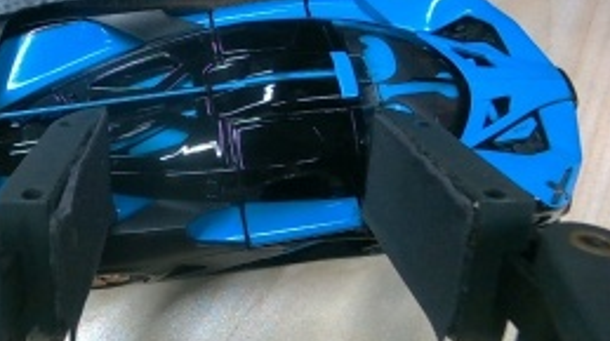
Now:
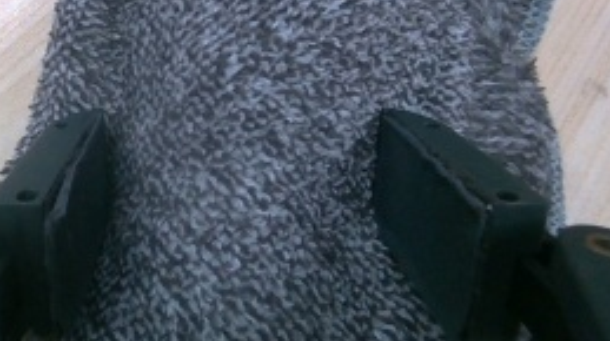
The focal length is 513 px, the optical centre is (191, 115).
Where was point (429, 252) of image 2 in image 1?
on the gripper
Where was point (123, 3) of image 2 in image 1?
out of view
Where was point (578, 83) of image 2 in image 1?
out of view
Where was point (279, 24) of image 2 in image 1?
out of view
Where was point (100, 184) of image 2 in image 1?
on the gripper
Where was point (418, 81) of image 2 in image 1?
out of view
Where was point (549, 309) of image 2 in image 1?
on the gripper
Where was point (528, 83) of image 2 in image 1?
out of view
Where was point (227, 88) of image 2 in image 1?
out of view
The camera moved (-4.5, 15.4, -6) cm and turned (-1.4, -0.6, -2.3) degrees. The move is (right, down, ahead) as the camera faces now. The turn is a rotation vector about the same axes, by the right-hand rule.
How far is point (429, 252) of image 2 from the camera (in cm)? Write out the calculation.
Match in image 1: it moves with the camera, so can't triangulate
Depth ≈ 7.9 cm
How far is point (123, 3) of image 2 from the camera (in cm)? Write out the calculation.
Match in image 1: out of view, so can't triangulate
Depth ≈ 11.2 cm
